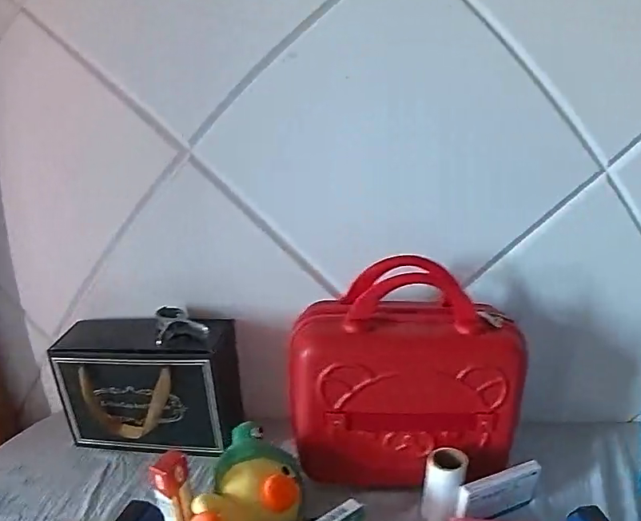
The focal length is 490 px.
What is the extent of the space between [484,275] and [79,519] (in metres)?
0.67

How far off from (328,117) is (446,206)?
19.9cm

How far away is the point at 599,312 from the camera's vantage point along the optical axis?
672 millimetres

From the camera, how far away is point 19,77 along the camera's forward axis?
64.3 centimetres

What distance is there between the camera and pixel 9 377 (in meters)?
0.80

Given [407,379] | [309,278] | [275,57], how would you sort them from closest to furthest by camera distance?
[407,379] < [275,57] < [309,278]

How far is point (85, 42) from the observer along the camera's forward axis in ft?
2.06

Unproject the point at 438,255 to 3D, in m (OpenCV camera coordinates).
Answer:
(0.164, -0.010, 0.677)

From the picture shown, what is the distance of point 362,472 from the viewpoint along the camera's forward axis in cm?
57.8

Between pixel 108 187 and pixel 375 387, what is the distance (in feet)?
1.59

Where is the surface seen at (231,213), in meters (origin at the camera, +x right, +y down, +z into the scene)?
(-0.125, -0.068, 0.687)

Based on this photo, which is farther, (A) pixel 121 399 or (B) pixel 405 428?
(A) pixel 121 399

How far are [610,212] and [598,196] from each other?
0.03 m

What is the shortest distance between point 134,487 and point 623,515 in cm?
69.3

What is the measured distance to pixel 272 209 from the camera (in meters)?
0.68

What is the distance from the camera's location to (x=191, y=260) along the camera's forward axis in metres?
0.71

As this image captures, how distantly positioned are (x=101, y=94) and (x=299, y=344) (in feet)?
1.54

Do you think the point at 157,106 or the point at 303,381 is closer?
the point at 303,381

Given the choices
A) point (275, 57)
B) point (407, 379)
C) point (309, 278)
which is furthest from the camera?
point (309, 278)

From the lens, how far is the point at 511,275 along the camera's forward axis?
2.210ft

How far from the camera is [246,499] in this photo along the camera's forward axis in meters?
0.48

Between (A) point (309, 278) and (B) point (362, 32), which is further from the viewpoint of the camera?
(A) point (309, 278)

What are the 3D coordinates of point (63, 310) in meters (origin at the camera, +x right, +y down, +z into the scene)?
(-0.437, 0.064, 0.751)
